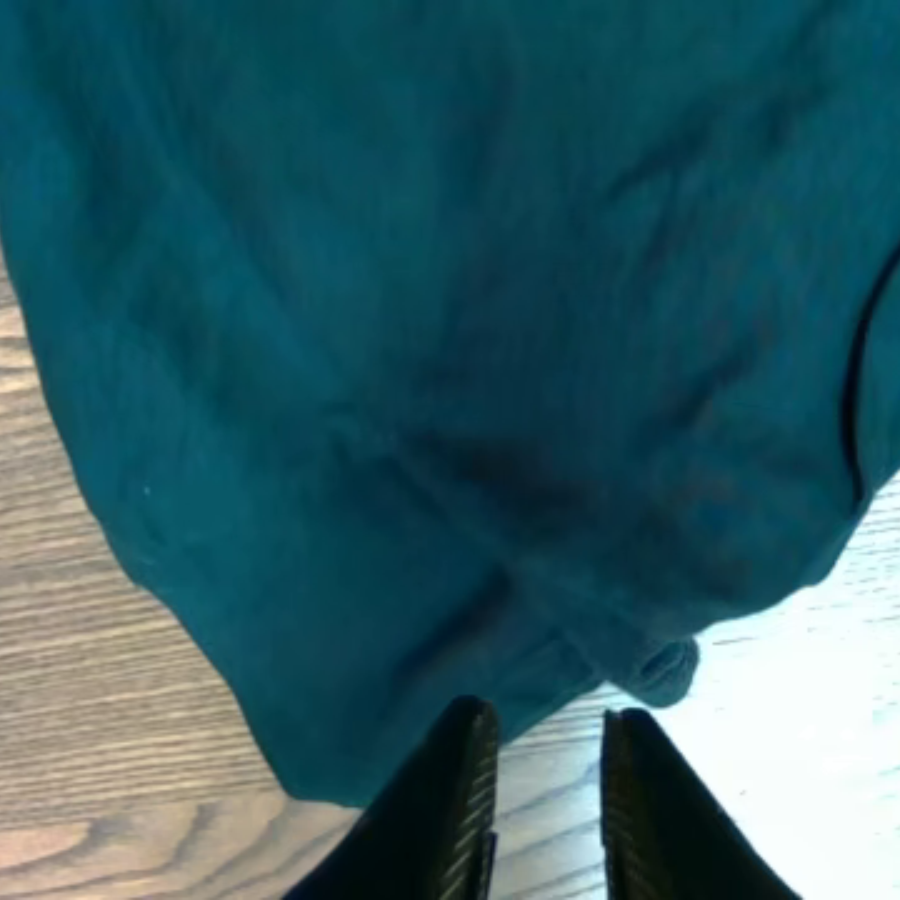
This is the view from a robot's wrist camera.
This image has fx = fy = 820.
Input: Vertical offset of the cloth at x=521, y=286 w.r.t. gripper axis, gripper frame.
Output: Moving 0.7 inches up aligns it.
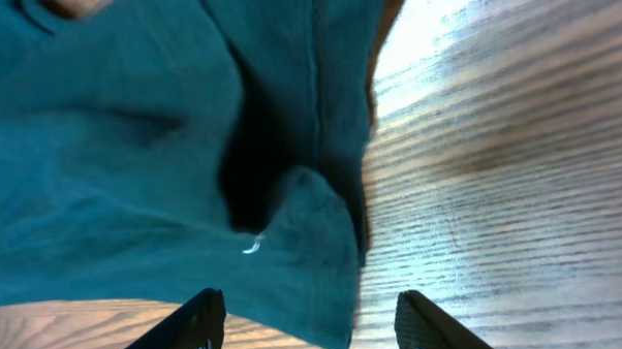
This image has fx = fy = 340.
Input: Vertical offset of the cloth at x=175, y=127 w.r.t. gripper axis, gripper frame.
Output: Moving 1.3 inches up aligns it.
